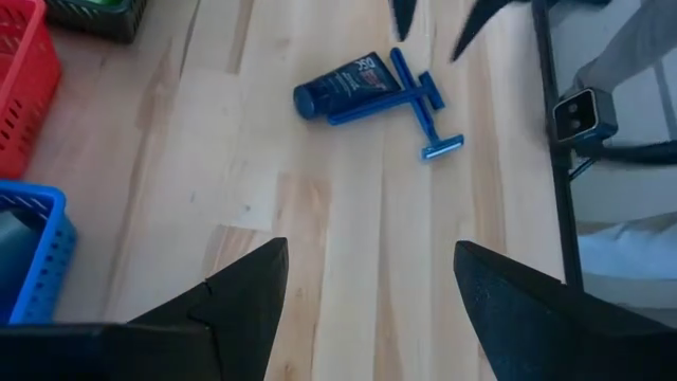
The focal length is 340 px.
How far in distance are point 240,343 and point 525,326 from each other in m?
0.060

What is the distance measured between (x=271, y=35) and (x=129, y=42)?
0.111 m

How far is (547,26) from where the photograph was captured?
0.403 m

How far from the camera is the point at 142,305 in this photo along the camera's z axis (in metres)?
0.221

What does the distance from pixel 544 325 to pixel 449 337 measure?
0.737 ft

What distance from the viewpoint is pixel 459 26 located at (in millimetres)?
363

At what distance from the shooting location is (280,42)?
0.299 m

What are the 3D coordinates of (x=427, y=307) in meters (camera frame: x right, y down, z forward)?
(0.069, 0.090, 0.271)

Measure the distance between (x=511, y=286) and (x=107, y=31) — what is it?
11.97 inches

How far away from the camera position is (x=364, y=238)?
27.2cm

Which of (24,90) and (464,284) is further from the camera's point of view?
(24,90)

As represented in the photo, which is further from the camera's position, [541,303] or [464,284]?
[464,284]

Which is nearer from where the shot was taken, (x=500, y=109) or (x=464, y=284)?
(x=464, y=284)

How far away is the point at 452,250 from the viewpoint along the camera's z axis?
290 mm

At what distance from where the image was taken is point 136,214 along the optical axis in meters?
0.234

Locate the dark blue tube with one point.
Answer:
(344, 84)

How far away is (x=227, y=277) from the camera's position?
0.076 m

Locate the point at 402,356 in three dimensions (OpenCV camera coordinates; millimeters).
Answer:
(46, 122, 256)
